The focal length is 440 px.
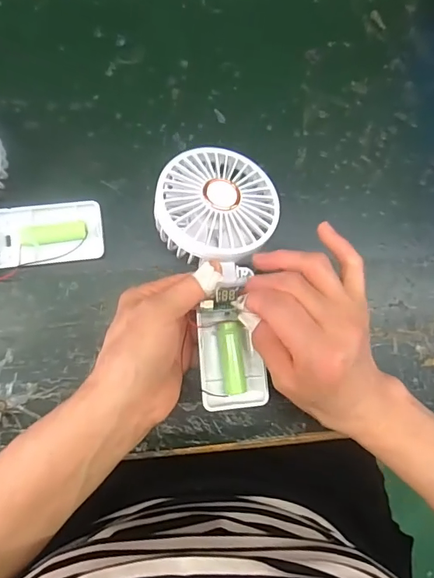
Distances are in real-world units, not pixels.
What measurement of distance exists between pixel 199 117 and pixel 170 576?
31.9 centimetres

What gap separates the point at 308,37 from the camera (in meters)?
0.38

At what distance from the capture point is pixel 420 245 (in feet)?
1.23

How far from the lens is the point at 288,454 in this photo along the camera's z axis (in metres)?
0.41

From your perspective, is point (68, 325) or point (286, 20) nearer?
point (68, 325)

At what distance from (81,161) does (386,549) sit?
0.44 metres

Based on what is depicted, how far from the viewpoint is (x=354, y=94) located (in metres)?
0.38

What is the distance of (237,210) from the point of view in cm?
29.8

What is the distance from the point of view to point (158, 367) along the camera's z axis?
0.842 ft

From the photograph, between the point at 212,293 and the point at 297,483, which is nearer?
the point at 212,293

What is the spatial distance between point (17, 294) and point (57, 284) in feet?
0.10

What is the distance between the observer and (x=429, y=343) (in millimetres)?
366

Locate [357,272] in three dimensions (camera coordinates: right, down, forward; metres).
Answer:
(0.089, -0.011, 0.275)

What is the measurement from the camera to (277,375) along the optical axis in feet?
0.88

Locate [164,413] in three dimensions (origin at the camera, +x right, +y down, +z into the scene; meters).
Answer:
(-0.032, 0.077, 0.274)

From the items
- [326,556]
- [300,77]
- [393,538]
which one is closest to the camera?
[326,556]

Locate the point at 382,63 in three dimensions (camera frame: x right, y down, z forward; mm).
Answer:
(149, -203, 382)

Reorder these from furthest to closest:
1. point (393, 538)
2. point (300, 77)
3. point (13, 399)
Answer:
1. point (393, 538)
2. point (300, 77)
3. point (13, 399)

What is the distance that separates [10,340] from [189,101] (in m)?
0.24

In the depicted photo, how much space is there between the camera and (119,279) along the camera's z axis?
346mm

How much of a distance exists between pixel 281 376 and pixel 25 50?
12.95 inches

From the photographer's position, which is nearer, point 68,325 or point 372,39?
point 68,325

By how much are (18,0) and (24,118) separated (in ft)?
0.33
